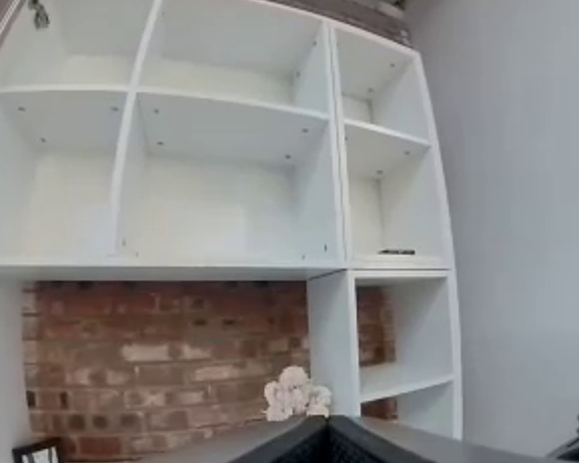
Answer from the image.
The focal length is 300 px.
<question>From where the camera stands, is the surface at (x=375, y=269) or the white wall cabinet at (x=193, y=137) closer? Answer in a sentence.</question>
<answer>Comparing how far the surface at (x=375, y=269) and the white wall cabinet at (x=193, y=137) are from the camera, the nearer is the surface at (x=375, y=269).</answer>
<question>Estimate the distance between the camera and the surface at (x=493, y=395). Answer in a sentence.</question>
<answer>The range from the camera to the surface at (x=493, y=395) is 0.782m.</answer>
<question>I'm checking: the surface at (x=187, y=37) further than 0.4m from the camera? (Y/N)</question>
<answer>Y</answer>
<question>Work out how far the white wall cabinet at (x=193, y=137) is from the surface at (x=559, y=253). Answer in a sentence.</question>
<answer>Measured point to point, the white wall cabinet at (x=193, y=137) and the surface at (x=559, y=253) are 1.009m apart.</answer>
